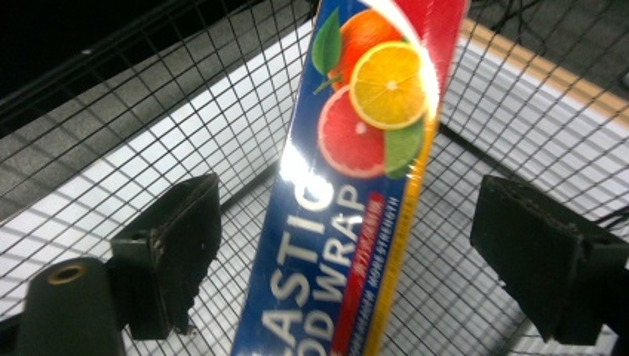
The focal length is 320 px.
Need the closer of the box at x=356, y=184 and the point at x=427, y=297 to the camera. The box at x=356, y=184
